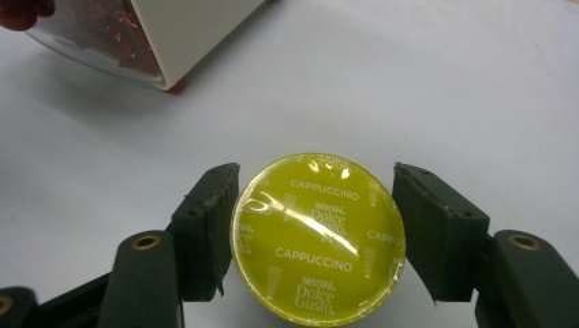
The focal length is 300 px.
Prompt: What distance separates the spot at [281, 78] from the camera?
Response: The spot at [281, 78] sits about 0.192 meters away.

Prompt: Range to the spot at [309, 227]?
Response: Its depth is about 0.083 meters.

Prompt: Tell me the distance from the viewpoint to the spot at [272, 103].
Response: 0.181 meters.

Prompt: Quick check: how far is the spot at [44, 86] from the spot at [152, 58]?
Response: Around 0.098 meters, point to point.

